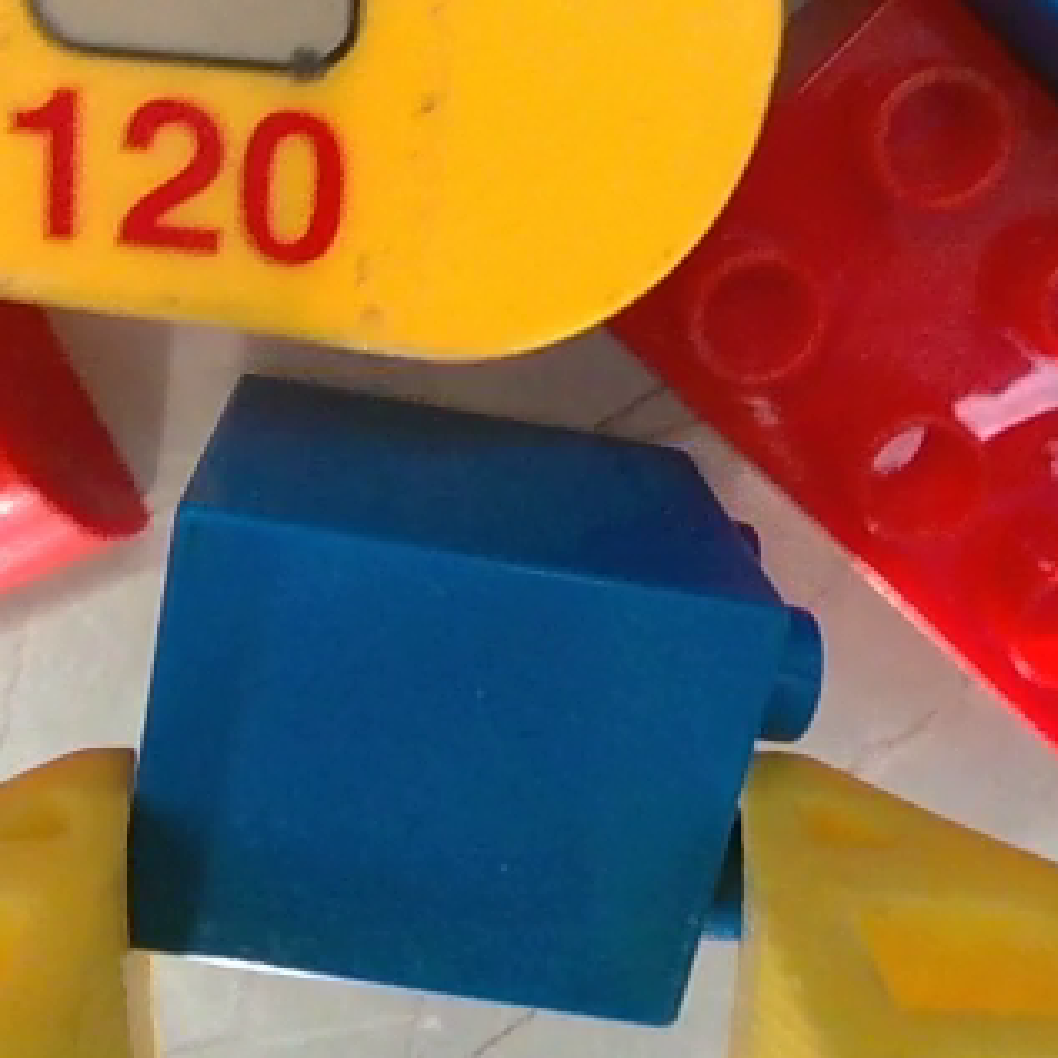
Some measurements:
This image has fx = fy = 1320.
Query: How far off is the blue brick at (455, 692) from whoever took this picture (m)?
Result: Roughly 0.08 metres from the viewpoint.
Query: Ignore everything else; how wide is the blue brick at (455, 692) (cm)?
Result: About 4 centimetres across.
